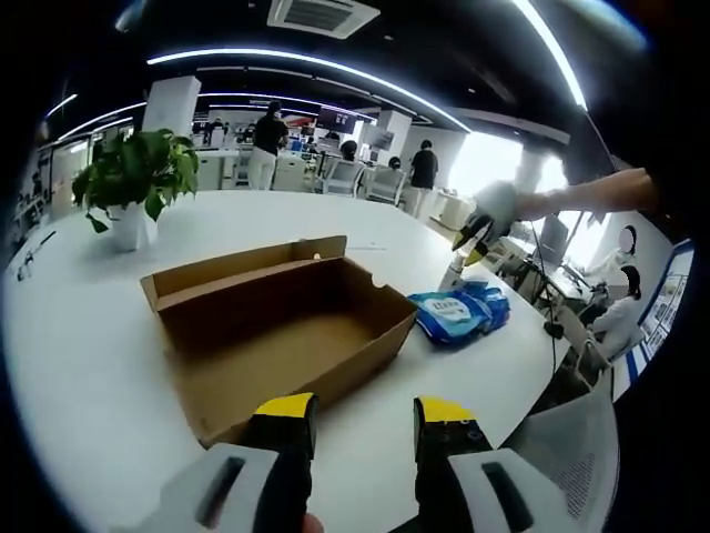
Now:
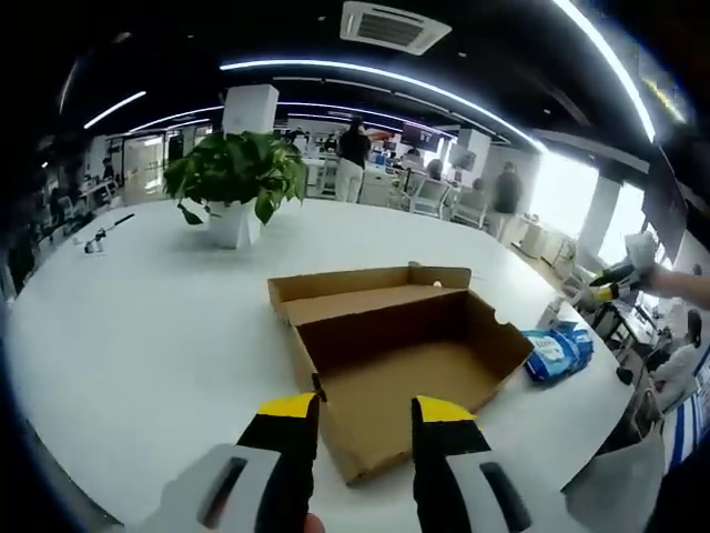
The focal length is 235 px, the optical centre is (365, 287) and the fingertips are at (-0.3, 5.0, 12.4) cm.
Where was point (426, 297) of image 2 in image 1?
[292, 267]
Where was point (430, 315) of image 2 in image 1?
[304, 288]
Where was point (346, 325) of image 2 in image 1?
[206, 307]
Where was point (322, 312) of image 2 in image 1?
[183, 297]
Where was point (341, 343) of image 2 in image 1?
[207, 327]
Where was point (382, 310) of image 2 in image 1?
[240, 285]
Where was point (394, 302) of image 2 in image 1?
[256, 276]
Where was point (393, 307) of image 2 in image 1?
[253, 281]
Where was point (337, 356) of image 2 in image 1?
[207, 341]
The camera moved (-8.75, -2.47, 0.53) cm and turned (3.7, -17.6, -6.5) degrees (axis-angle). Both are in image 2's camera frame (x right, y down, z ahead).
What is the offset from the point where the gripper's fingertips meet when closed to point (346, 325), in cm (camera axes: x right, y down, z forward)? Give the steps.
Match in image 1: (206, 307)
Lens distortion: too large to triangulate
Depth by eye ≈ 27.1 cm
Right of the camera = (x − centre x) × depth / focal length = (346 − 365) × 27.1 / 235 = -2.2 cm
Down from the camera = (y − centre y) × depth / focal length = (325 − 287) × 27.1 / 235 = 4.4 cm
From the fingertips = (right, down, depth) − fingertips = (-2.2, 4.4, 27.1) − (-0.3, 5.0, 12.4) = (-1.9, -0.6, 14.7) cm
If I closed now, would that point be between the fingertips? no
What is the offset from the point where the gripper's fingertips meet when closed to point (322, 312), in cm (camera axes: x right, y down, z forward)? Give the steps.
Match in image 1: (183, 297)
Lens distortion: too large to triangulate
Depth by eye ≈ 27.7 cm
Right of the camera = (x − centre x) × depth / focal length = (322 − 365) × 27.7 / 235 = -5.1 cm
Down from the camera = (y − centre y) × depth / focal length = (312 − 287) × 27.7 / 235 = 2.9 cm
From the fingertips = (right, down, depth) − fingertips = (-5.1, 2.9, 27.7) − (-0.3, 5.0, 12.4) = (-4.8, -2.1, 15.3) cm
If I closed now, would that point be between the fingertips? no
